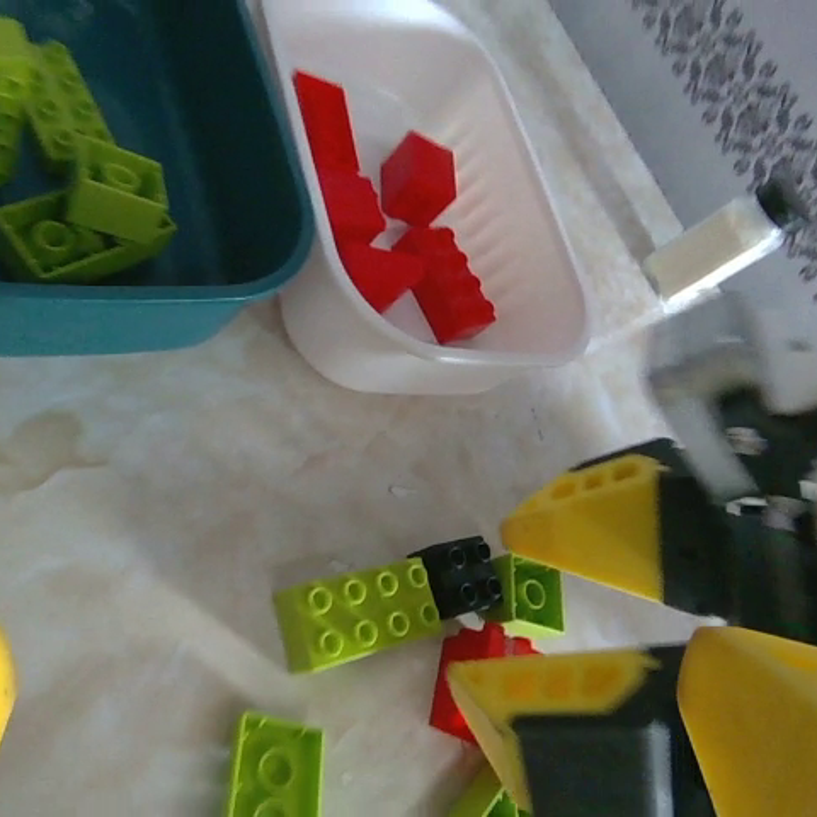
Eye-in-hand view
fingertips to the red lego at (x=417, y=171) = 0.33 m
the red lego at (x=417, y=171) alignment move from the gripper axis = 0.04 m to the right; 0.03 m up
